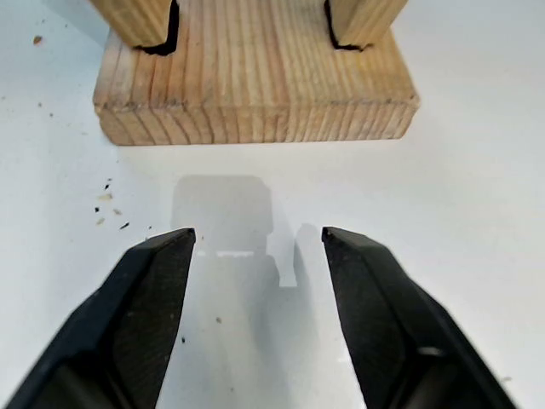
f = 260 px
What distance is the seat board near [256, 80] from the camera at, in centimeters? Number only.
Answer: 13.2
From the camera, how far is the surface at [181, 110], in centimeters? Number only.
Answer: 12.5
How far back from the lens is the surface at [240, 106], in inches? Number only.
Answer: 5.0
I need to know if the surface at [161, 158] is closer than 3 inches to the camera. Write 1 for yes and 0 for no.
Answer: 0
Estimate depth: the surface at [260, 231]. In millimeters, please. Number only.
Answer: 128
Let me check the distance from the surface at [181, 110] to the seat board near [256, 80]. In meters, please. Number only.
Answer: 0.041
